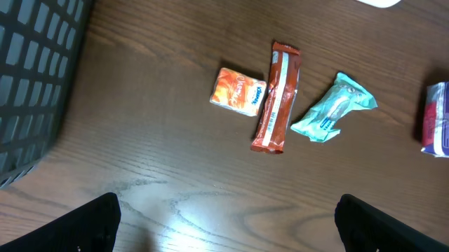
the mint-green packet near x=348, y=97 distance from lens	350 mm
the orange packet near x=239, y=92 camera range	334 mm
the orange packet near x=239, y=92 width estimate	73 mm
